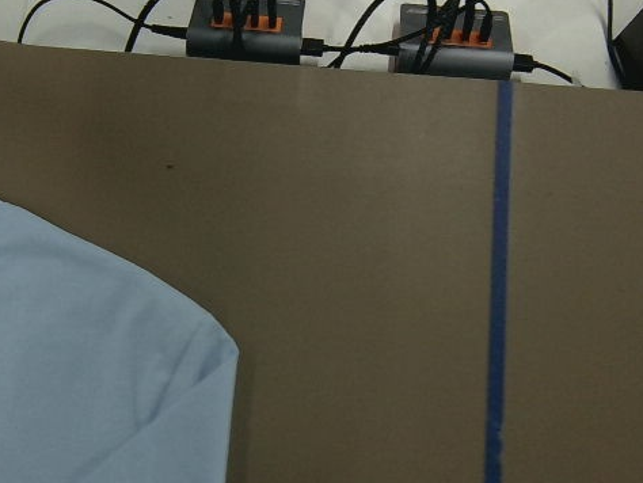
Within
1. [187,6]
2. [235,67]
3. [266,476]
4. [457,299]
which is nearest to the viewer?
[266,476]

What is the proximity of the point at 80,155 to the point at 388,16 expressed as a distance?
0.963 feet

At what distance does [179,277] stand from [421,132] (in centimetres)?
18.3

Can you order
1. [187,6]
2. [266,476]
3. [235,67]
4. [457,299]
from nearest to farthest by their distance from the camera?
[266,476]
[457,299]
[235,67]
[187,6]

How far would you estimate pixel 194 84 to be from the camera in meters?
0.418

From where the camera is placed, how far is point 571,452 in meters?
0.373

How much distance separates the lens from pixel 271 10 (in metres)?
0.491

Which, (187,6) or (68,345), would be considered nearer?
(68,345)

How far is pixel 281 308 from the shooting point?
387 mm

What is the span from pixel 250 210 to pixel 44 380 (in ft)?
0.521

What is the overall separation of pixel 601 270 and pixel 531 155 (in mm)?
85

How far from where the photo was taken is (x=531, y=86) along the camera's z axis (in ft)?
1.390

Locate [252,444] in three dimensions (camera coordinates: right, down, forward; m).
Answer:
(-0.040, 0.117, 0.370)

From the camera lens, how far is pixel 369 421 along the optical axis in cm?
37.4

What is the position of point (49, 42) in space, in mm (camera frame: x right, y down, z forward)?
(-235, -172, 531)

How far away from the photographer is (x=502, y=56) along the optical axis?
506 millimetres

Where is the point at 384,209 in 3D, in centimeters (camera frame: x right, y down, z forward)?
(4.0, -2.1, 40.3)

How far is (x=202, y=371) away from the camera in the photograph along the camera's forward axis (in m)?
0.378

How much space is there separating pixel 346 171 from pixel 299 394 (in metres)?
0.143

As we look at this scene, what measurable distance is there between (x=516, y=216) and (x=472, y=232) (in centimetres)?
3.1

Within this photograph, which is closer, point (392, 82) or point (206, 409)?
point (206, 409)

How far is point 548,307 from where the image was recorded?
392 millimetres

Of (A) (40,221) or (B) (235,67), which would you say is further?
(B) (235,67)
